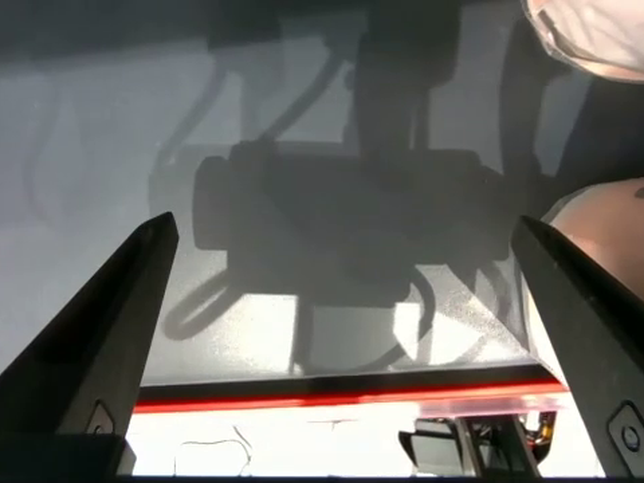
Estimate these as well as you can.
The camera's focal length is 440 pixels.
**Question:** The spot at pixel x=401, y=193 is how far from the camera? Use a full sentence.
**Answer:** The picture puts the spot at pixel x=401, y=193 at a depth of 6.4 in.

**Question:** Tell me how far into the scene the spot at pixel x=20, y=285 sits, measured from the camera. Use a full sentence.
**Answer:** Measured from the camera, the spot at pixel x=20, y=285 is 6.6 in away.

**Question:** Along the viewing direction, how far away is the spot at pixel x=443, y=77? Use a full sentence.
**Answer:** The camera sees the spot at pixel x=443, y=77 at a depth of 6.1 in.

**Question:** Looking at this photo, what's the depth of the spot at pixel x=39, y=212? Use a full sentence.
**Answer:** The picture puts the spot at pixel x=39, y=212 at a depth of 6.5 in.

**Question:** How far is the spot at pixel x=310, y=299 from where the picture was taken? Use a full sentence.
**Answer:** The camera sees the spot at pixel x=310, y=299 at a depth of 6.6 in.

**Question:** how far away is the spot at pixel x=298, y=303 from the camera in this shot
Use a full sentence.
**Answer:** The distance from the camera to the spot at pixel x=298, y=303 is 6.6 in.

